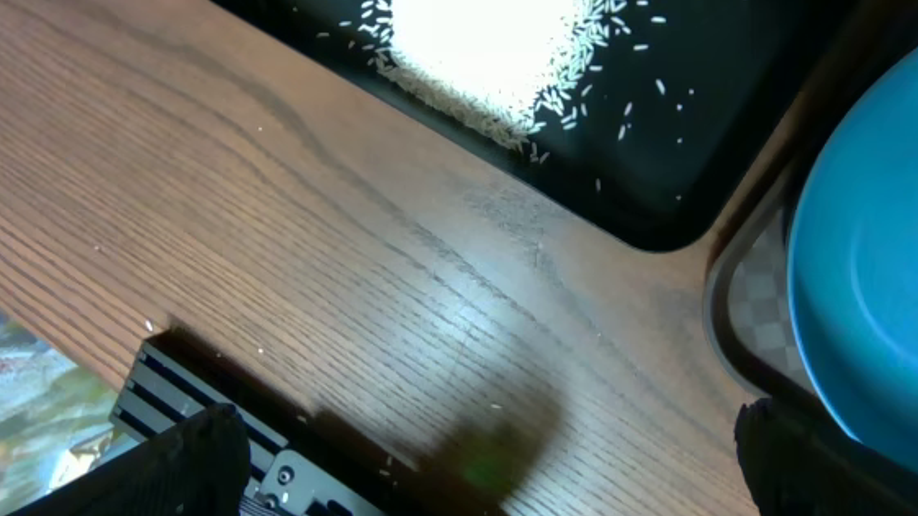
> What's the fingertip-to-target distance if the target is the black tray located at 737,46?
(a) 40.5 centimeters
(b) 22.4 centimeters
(c) 12.4 centimeters
b
